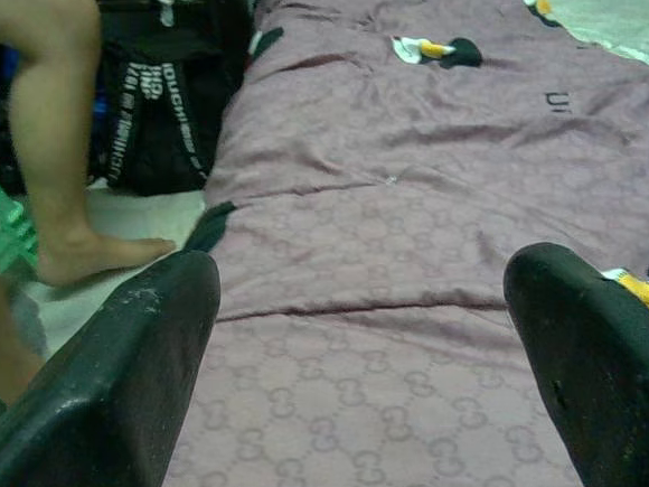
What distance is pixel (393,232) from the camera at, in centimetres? around 31.6 cm
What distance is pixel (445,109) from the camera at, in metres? around 0.478 m
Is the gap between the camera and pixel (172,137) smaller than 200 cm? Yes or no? yes
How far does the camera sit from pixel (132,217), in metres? around 1.043 m
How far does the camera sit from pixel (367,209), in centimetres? around 33.8 cm
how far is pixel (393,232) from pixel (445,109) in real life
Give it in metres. around 0.225 m
